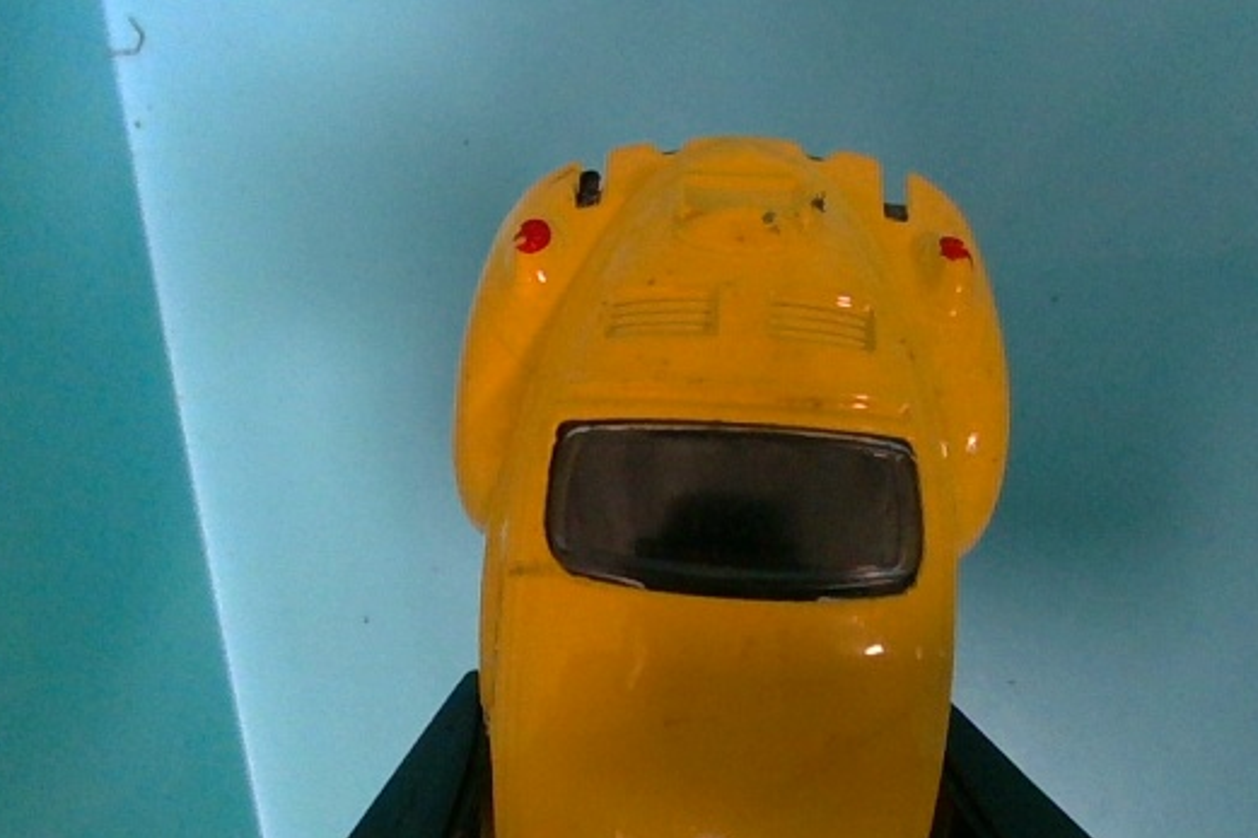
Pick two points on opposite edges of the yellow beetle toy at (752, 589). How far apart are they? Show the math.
Actual size ≈ 3.5 cm
Opposite edges: (481, 589), (957, 589)
Apparent size = 957 − 481 = 476 px
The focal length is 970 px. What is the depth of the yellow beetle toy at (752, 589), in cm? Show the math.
Distance = focal length × actual size / apparent size = 970 × 3.5 / 476 = 7.1 cm
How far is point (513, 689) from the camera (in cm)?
7.1
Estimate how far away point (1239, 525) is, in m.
0.121
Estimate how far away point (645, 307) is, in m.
0.071
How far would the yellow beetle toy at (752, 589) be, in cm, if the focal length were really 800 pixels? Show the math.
Distance = focal length × actual size / apparent size = 800 × 3.5 / 476 = 5.9 cm
